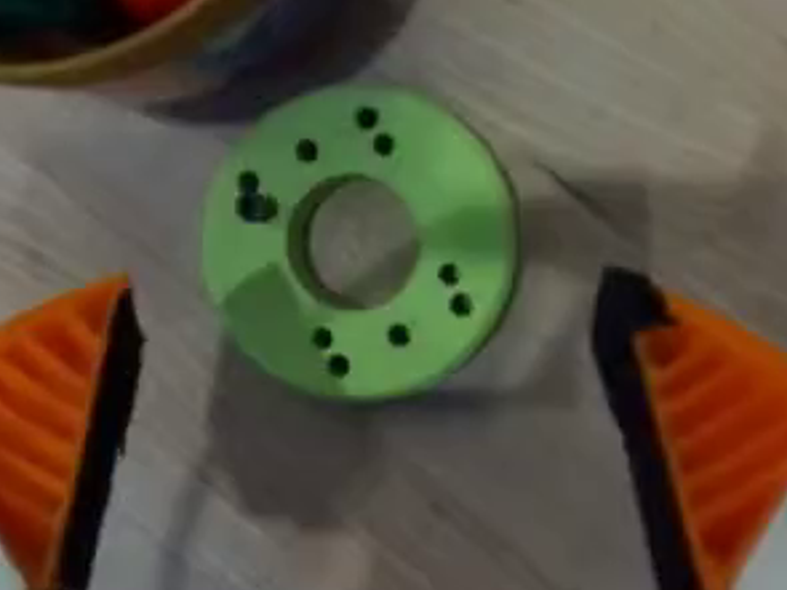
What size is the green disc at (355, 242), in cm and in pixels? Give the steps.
Actual size ≈ 8.8 cm
Edges: (204, 242), (516, 242)
Size in the image = 516 − 204 = 312 px
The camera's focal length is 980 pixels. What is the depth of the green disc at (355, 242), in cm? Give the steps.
Depth = focal length × actual size ÷ size in the image = 980 × 8.8 ÷ 312 = 27.6 cm
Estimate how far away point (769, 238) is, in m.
0.268
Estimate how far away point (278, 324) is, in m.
0.274
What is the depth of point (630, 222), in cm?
27.5
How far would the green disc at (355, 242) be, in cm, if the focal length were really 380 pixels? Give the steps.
Depth = focal length × actual size ÷ size in the image = 380 × 8.8 ÷ 312 = 10.7 cm
